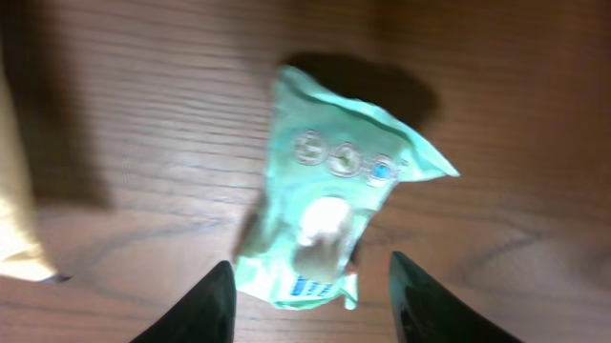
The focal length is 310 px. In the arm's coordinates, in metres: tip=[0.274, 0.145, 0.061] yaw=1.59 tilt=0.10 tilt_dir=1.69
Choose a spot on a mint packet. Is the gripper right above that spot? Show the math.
Mint packet: at (347, 151)
Going straight down, the gripper lands at: (293, 212)
Offset right in the picture ~ 0.021 m
Offset up in the picture ~ 0.028 m
Picture right, in the arm's axes = (cos(yaw), sin(yaw)) = (cos(1.59), sin(1.59)) = (-0.019, 1.000)
Picture up, in the arm's axes = (-sin(yaw), cos(yaw)) = (-1.000, -0.019)
Move = offset right * picture right + offset up * picture up = 0.021 * (-0.019, 1.000) + 0.028 * (-1.000, -0.019) = (-0.028, 0.020) m
Goal = tip + move = (0.274, 0.145) + (-0.028, 0.020) = (0.246, 0.165) m
Length of the move = sqrt((-0.028)**2 + 0.020**2) = 0.034 m
Lined up (within 0.02 m)? 0.034 >= 0.02, so no
